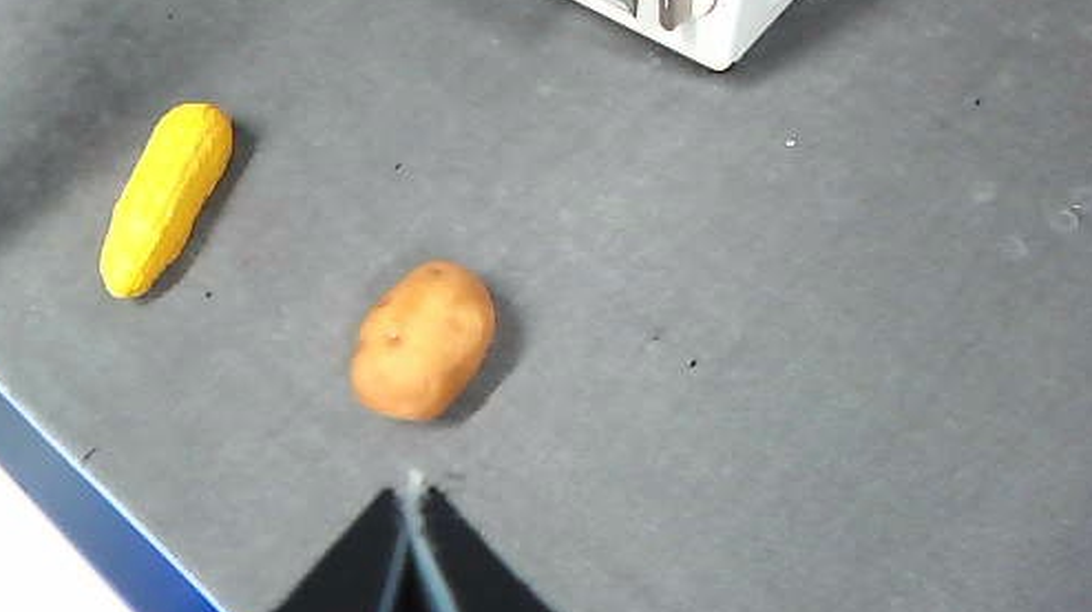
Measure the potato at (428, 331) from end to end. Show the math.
Actual size ≈ 8.5 cm
Opposite edges: (376, 410), (468, 273)
Apparent size = √((468 − 376)² + (410 − 273)²) = 165 px
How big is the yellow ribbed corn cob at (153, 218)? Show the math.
Actual size ≈ 13.1 cm
Opposite edges: (113, 295), (213, 103)
Apparent size = √((213 − 113)² + (295 − 103)²) = 216 px
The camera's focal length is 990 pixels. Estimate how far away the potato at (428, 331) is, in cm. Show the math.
Distance from the camera = focal length × actual size ÷ apparent size = 990 × 8.5 ÷ 165 = 51.0 cm
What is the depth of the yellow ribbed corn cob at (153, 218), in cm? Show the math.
Distance from the camera = focal length × actual size ÷ apparent size = 990 × 13.1 ÷ 216 = 60.0 cm
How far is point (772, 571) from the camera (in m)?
0.47
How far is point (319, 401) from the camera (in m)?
0.54
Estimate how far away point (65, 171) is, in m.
0.64
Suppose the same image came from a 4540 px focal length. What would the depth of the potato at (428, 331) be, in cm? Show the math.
Distance from the camera = focal length × actual size ÷ apparent size = 4540 × 8.5 ÷ 165 = 233.9 cm
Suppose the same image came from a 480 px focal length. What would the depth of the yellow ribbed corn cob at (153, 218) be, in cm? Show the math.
Distance from the camera = focal length × actual size ÷ apparent size = 480 × 13.1 ÷ 216 = 29.1 cm
